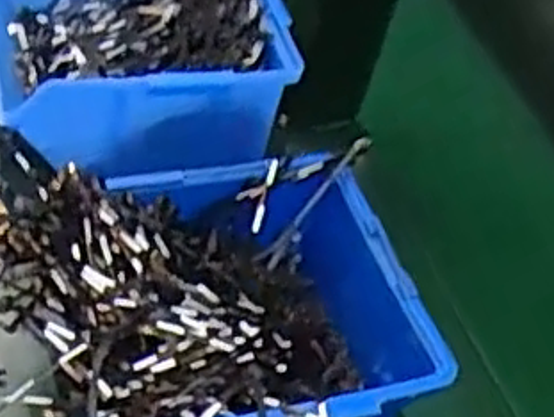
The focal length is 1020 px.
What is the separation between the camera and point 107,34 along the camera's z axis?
1.558ft

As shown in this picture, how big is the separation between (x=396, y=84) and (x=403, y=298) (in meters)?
0.16

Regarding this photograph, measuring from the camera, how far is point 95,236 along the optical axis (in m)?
0.37

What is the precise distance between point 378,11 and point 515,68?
0.24 m

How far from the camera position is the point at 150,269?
0.38 metres

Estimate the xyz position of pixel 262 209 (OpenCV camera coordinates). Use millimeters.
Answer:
(-6, 0, 404)

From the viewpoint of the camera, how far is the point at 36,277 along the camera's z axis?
35.4cm

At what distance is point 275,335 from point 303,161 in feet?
0.24

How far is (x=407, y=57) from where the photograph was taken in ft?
1.64

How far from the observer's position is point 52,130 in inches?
17.54

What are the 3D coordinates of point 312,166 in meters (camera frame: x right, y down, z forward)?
(0.014, -0.017, 0.414)

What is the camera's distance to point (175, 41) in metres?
0.47

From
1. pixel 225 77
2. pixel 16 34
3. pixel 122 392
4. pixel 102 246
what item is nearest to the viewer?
pixel 122 392

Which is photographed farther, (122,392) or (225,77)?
(225,77)

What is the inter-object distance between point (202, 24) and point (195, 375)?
178 millimetres

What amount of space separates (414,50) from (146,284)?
19.5cm

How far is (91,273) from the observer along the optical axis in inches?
14.47

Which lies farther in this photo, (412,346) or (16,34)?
(16,34)

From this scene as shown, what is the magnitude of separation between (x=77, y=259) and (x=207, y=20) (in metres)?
0.15

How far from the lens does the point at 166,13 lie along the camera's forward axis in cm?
46.4

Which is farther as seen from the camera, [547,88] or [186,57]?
[547,88]

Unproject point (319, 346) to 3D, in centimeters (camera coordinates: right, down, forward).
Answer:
(1.6, 5.1, 38.6)

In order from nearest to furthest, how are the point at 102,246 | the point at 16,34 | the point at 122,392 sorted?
the point at 122,392 < the point at 102,246 < the point at 16,34
